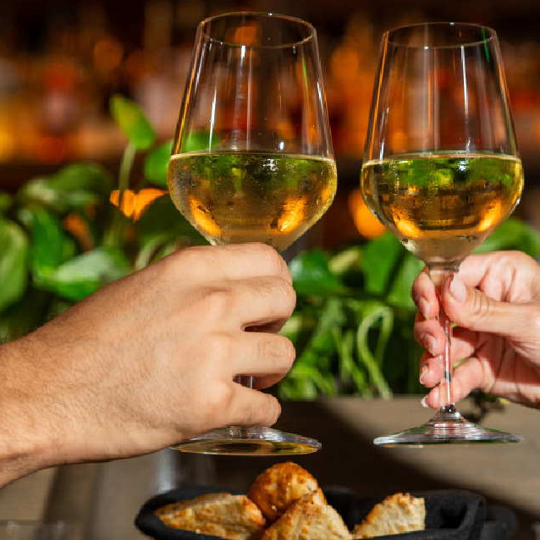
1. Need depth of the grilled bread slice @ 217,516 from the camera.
Around 0.924 m.
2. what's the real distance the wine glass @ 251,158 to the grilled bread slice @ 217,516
Around 0.206 m.
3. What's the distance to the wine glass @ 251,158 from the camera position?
Around 0.860 m.
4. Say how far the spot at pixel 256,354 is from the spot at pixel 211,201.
Around 0.113 m.
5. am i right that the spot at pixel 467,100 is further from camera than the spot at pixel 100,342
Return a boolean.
True
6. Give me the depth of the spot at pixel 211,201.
Around 0.859 m.
